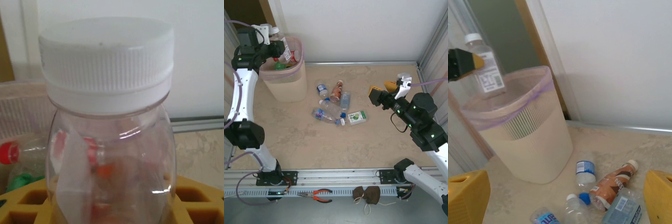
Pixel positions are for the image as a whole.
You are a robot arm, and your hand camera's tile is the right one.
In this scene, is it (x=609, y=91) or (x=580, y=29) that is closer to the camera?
(x=580, y=29)

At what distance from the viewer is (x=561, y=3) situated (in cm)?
67.2

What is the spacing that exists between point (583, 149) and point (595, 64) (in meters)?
0.31

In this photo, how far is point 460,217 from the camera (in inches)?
2.88

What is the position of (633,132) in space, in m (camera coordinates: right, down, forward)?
(0.258, 0.072, 0.701)

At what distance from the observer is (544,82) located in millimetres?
556

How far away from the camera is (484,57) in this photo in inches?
18.91

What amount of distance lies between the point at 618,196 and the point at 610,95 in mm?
419

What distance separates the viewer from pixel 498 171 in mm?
782

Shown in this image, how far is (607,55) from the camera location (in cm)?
69.2

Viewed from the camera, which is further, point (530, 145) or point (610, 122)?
point (610, 122)

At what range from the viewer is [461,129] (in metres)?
0.84

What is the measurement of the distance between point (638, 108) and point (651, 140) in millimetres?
153

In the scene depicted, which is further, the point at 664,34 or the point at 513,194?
the point at 513,194

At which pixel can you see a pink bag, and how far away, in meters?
(512,95), 0.749 meters

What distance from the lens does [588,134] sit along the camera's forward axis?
777mm

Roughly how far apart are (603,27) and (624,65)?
145 mm

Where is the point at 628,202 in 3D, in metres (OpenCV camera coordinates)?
(0.150, 0.200, 0.445)
